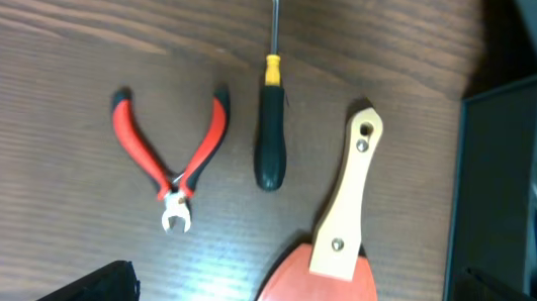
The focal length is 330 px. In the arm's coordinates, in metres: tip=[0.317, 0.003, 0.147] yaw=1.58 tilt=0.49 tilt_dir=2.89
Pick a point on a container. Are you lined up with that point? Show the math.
Container: at (493, 206)
Where the gripper would land: (267, 213)
Error right in the picture: about 0.153 m
Error up in the picture: about 0.010 m
Picture right, in the arm's axes = (cos(yaw), sin(yaw)) = (cos(1.58), sin(1.58)) = (-0.009, 1.000)
Picture up, in the arm's axes = (-sin(yaw), cos(yaw)) = (-1.000, -0.009)
Move = error right * picture right + error up * picture up = 0.153 * (-0.009, 1.000) + 0.010 * (-1.000, -0.009) = (-0.011, 0.153) m
Target = tip + move = (0.317, 0.003) + (-0.011, 0.153) = (0.306, 0.156) m
Distance to move = sqrt((-0.011)^2 + 0.153^2) = 0.153 m
Lined up (within 0.02 m)? 0.153 >= 0.02, so no
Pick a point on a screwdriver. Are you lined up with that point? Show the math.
Screwdriver: at (270, 125)
Where the gripper would land: (267, 213)
Error right in the picture: about 0.001 m
Error up in the picture: about 0.066 m
Picture right, in the arm's axes = (cos(yaw), sin(yaw)) = (cos(1.58), sin(1.58)) = (-0.009, 1.000)
Picture up, in the arm's axes = (-sin(yaw), cos(yaw)) = (-1.000, -0.009)
Move = error right * picture right + error up * picture up = 0.001 * (-0.009, 1.000) + 0.066 * (-1.000, -0.009) = (-0.066, 0.000) m
Target = tip + move = (0.317, 0.003) + (-0.066, 0.000) = (0.251, 0.003) m
Distance to move = sqrt((-0.066)^2 + 0.000^2) = 0.066 m
Lined up (within 0.02 m)? 0.066 >= 0.02, so no
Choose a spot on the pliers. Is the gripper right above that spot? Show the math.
Pliers: at (177, 200)
Where the gripper would land: (267, 213)
Error right in the picture: about -0.067 m
Error up in the picture: about 0.012 m
Picture right, in the arm's axes = (cos(yaw), sin(yaw)) = (cos(1.58), sin(1.58)) = (-0.009, 1.000)
Picture up, in the arm's axes = (-sin(yaw), cos(yaw)) = (-1.000, -0.009)
Move = error right * picture right + error up * picture up = -0.067 * (-0.009, 1.000) + 0.012 * (-1.000, -0.009) = (-0.011, -0.067) m
Target = tip + move = (0.317, 0.003) + (-0.011, -0.067) = (0.306, -0.064) m
Distance to move = sqrt((-0.011)^2 + (-0.067)^2) = 0.068 m
Lined up (within 0.02 m)? 0.068 >= 0.02, so no
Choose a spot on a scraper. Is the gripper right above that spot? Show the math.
Scraper: at (333, 257)
Where the gripper would land: (267, 213)
Error right in the picture: about 0.049 m
Error up in the picture: about -0.030 m
Picture right, in the arm's axes = (cos(yaw), sin(yaw)) = (cos(1.58), sin(1.58)) = (-0.009, 1.000)
Picture up, in the arm's axes = (-sin(yaw), cos(yaw)) = (-1.000, -0.009)
Move = error right * picture right + error up * picture up = 0.049 * (-0.009, 1.000) + (-0.030) * (-1.000, -0.009) = (0.030, 0.049) m
Target = tip + move = (0.317, 0.003) + (0.030, 0.049) = (0.347, 0.052) m
Distance to move = sqrt(0.030^2 + 0.049^2) = 0.057 m
Lined up (within 0.02 m)? 0.057 >= 0.02, so no
